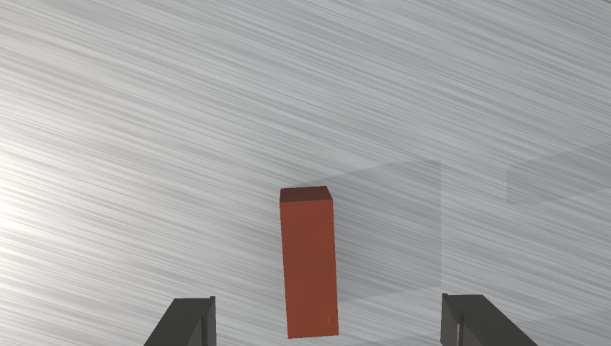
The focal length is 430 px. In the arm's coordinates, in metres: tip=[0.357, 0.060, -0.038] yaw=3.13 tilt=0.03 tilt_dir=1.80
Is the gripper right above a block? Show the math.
Block: at (309, 262)
Spot straight below the gripper: (319, 267)
Offset right in the image: about -0.004 m
Offset up in the image: about 0.003 m
Image right, in the arm's axes = (cos(yaw), sin(yaw)) = (cos(3.13), sin(3.13)) = (-1.000, 0.012)
Image up, in the arm's axes = (-sin(yaw), cos(yaw)) = (-0.012, -1.000)
Move = offset right * image right + offset up * image up = -0.004 * (-1.000, 0.012) + 0.003 * (-0.012, -1.000) = (0.004, -0.003) m
New position = tip + move = (0.357, 0.060) + (0.004, -0.003) = (0.361, 0.057) m
Length of the move = sqrt(0.004^2 + (-0.003)^2) = 0.005 m
Lined up (within 0.02 m)? 0.005 < 0.02, so yes
